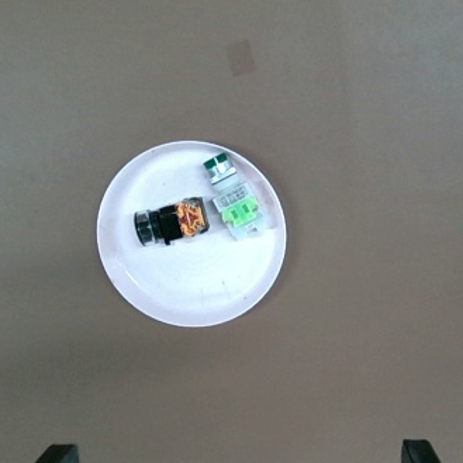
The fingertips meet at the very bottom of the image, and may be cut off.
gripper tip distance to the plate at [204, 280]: 15.6 inches
